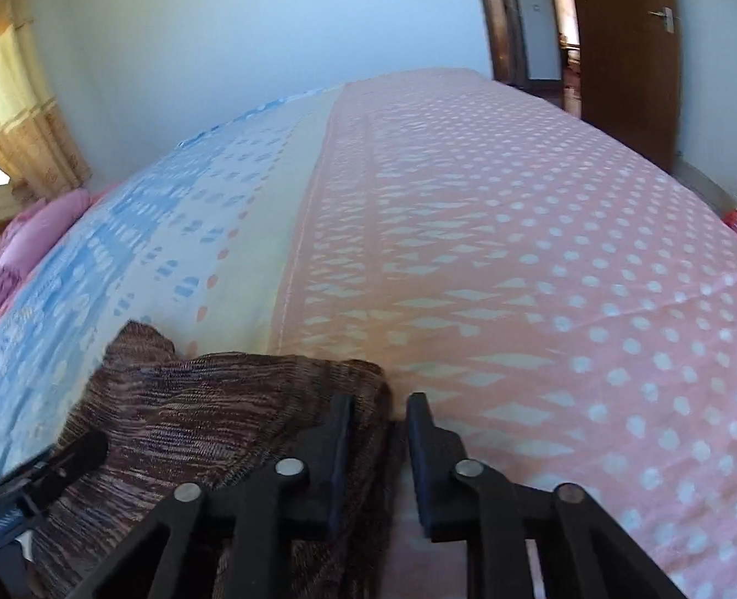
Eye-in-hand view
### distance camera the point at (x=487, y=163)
0.274 m

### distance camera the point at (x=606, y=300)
0.139 m

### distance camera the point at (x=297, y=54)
1.530 m

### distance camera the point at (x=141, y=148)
1.769 m

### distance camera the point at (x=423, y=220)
0.226 m

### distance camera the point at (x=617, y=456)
0.089 m

